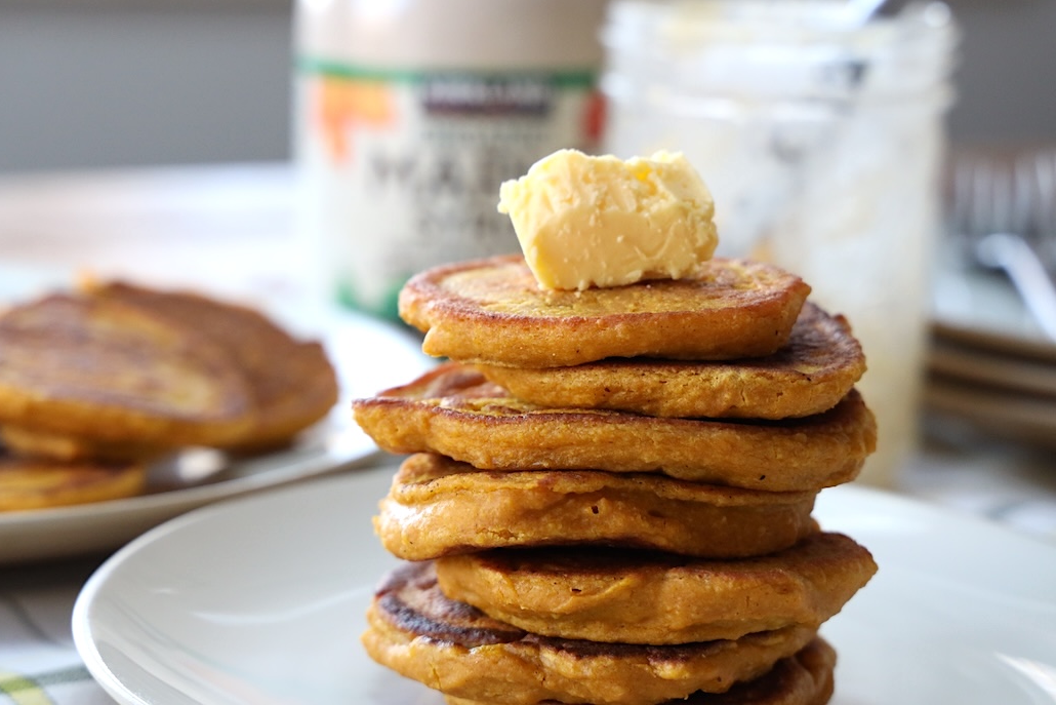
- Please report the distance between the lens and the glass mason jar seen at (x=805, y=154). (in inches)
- 21.3 inches.
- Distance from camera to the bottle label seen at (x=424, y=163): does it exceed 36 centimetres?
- Yes.
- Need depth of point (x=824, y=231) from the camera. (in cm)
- 53.9 centimetres.
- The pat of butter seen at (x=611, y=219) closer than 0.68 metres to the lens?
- Yes.
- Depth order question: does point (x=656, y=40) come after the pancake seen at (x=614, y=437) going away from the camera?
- Yes.
